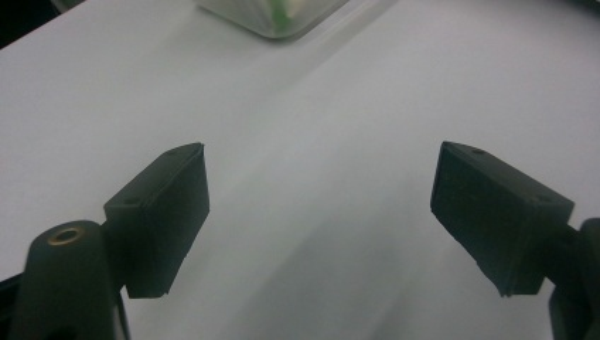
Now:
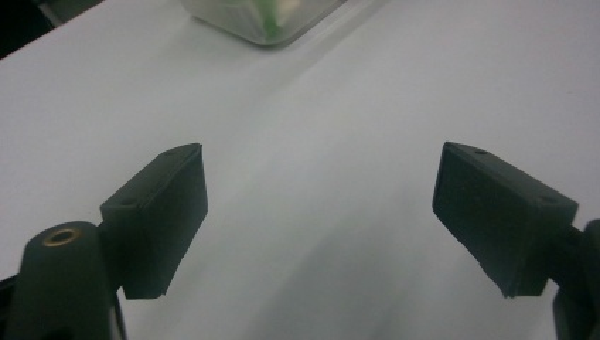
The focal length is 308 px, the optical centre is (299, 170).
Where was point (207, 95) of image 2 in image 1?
[212, 91]
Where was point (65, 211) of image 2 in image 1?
[62, 214]
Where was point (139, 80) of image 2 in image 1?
[141, 73]
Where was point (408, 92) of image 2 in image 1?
[428, 93]
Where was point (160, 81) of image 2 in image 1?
[163, 75]
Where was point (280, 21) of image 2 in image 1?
[291, 13]
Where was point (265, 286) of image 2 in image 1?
[271, 306]
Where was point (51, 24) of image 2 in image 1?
[57, 10]
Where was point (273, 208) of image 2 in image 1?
[281, 219]
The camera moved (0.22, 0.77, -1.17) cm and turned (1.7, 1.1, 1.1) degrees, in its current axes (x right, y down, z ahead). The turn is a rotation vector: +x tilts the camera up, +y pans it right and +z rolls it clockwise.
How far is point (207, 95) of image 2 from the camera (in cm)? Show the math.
Same point in image 1: (212, 91)
Lens distortion: small
Without the rotation = (212, 91) rotated by (-1.7, -1.1, -1.1) degrees = (205, 102)
Shift in y = 102 - 95 = 7 px, too small to triangulate
Estimated depth ≈ 21.3 cm
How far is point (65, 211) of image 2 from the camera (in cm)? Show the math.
Same point in image 1: (62, 214)
Lens distortion: small
Without the rotation = (62, 214) rotated by (-1.7, -1.1, -1.1) degrees = (52, 229)
Shift in y = 229 - 211 = 18 px
Pixels from centre = 229 - 170 = 59 px
Depth = (focal length · move down - pixels from centre · move ahead) / shift = (308 · 0.77 - 59 · (-1.17)) / 18 = (237.16 - (-69.03)) / 18 = 306.19 / 18 = 17.0 cm
